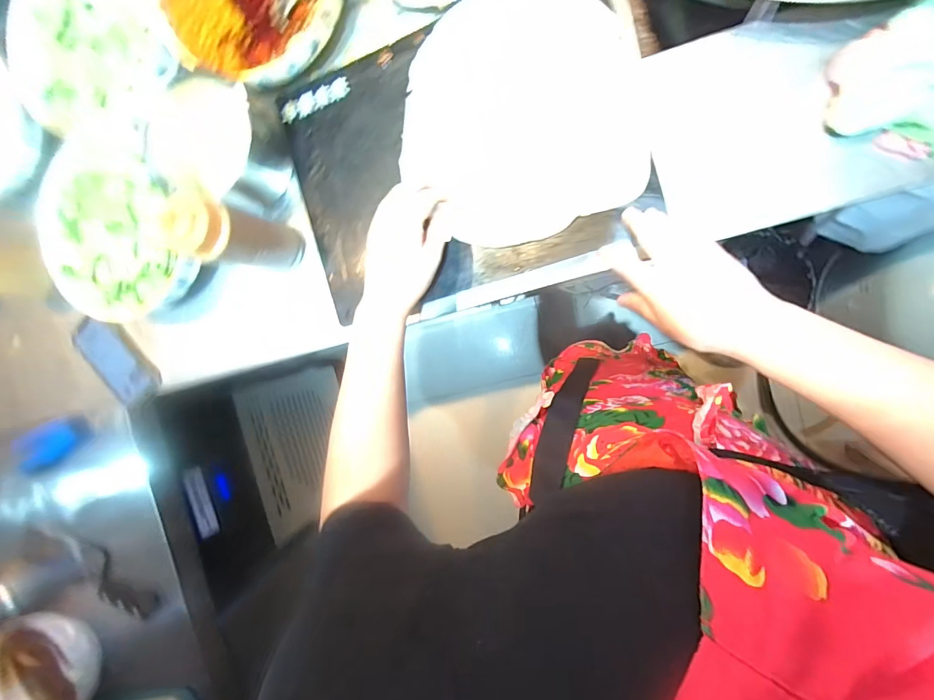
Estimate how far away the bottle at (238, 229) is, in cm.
48.7
